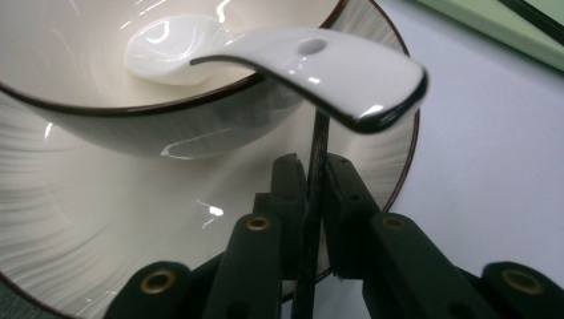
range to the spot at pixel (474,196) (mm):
130
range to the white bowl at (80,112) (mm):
63
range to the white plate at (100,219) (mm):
120
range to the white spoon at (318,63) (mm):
51
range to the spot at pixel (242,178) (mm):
129
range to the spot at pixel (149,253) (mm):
115
